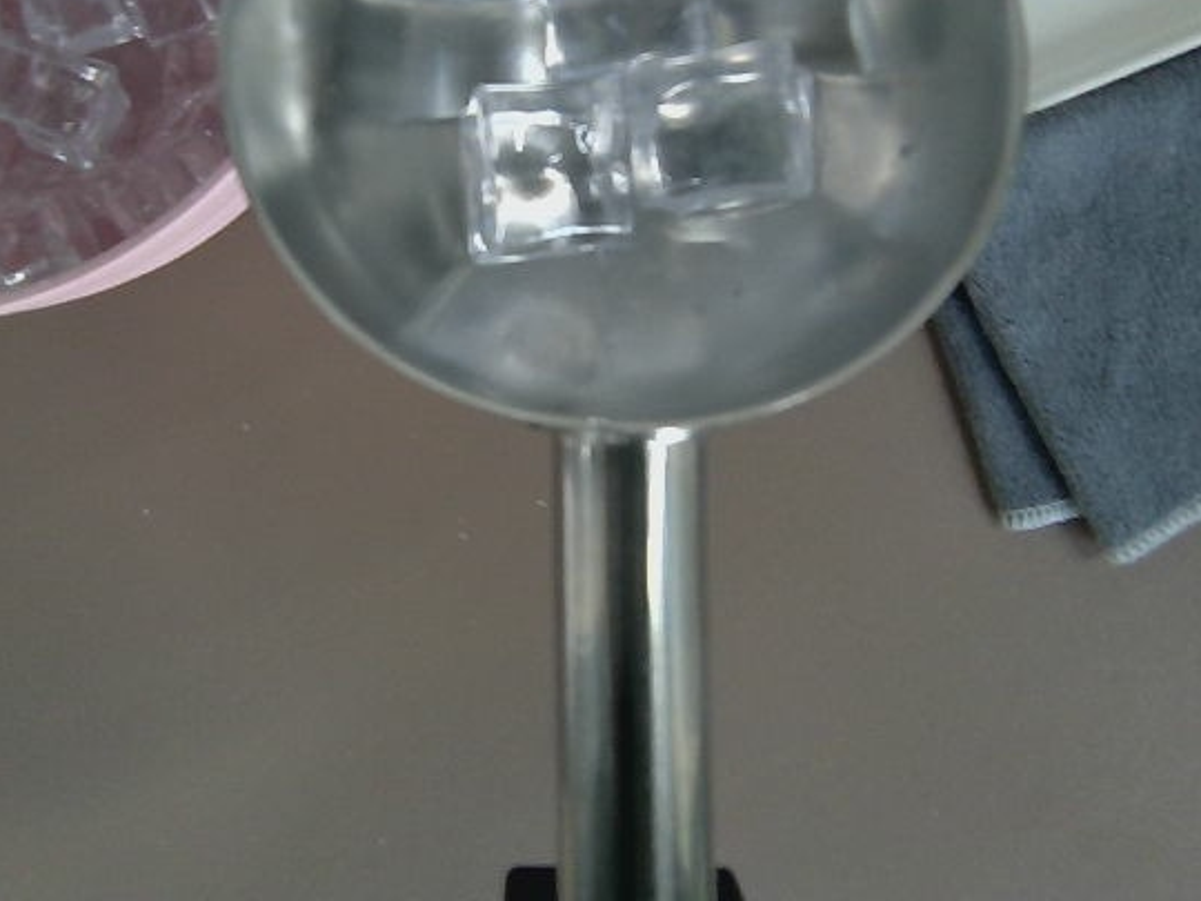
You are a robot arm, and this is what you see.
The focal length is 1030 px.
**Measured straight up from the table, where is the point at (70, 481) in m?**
0.000

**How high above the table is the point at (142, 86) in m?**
0.042

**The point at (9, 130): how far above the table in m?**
0.041

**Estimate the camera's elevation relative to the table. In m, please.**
0.305

